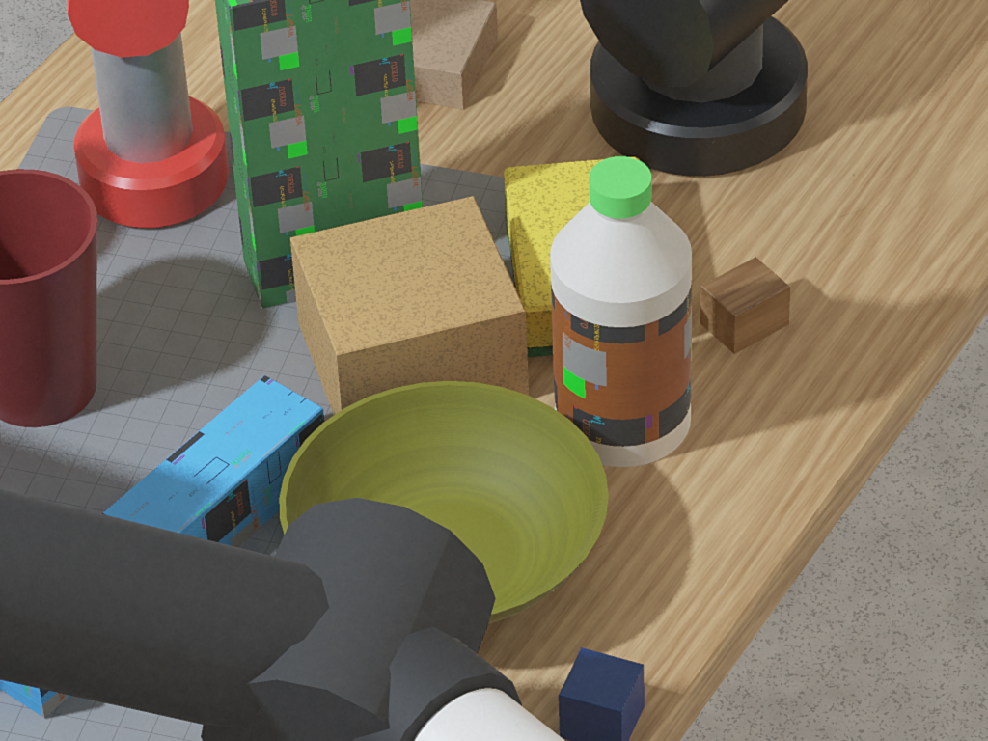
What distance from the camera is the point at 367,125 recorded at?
1.877 metres

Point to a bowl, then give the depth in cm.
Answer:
(466, 478), 184.0 cm

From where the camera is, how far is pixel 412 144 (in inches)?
74.61

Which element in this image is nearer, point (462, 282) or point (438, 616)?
point (438, 616)

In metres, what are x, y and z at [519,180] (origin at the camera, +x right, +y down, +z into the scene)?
(0.014, -0.101, 1.955)

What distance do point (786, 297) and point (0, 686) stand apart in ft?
1.494

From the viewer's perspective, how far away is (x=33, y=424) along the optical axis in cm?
188.4

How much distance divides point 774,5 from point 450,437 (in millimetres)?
313

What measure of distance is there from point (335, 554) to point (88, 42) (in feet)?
1.372

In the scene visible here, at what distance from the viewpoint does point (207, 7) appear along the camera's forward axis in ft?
6.975

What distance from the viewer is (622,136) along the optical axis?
2.006 meters

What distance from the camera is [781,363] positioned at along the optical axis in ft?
6.244

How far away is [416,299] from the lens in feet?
6.077

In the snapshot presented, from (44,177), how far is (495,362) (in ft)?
0.804

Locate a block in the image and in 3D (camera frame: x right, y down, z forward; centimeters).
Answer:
(745,305), at (12.9, -3.3, 189.4)

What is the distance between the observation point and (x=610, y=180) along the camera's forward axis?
176.2 cm

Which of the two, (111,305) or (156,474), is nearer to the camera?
(156,474)

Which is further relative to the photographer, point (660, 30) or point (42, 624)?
point (660, 30)

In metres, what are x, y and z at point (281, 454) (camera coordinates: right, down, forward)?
(-0.105, 0.042, 1.816)
